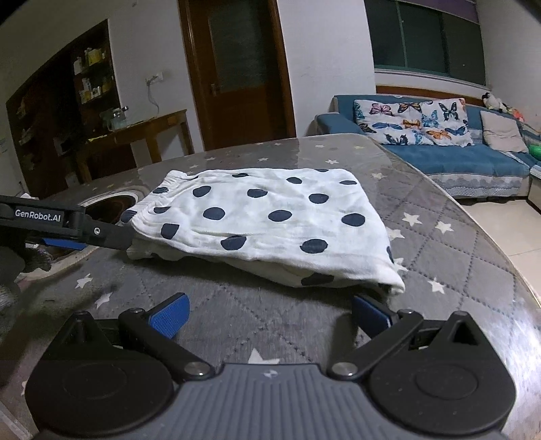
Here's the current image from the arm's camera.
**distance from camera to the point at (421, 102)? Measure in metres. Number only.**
1.713

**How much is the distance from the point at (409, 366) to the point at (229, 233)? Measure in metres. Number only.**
0.178

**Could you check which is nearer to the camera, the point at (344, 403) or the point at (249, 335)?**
point at (344, 403)

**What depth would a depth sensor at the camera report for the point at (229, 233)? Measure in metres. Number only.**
0.210

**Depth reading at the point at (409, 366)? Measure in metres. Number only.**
0.050

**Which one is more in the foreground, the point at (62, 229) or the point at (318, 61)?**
point at (62, 229)

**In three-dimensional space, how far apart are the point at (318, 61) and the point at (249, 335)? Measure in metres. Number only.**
2.294

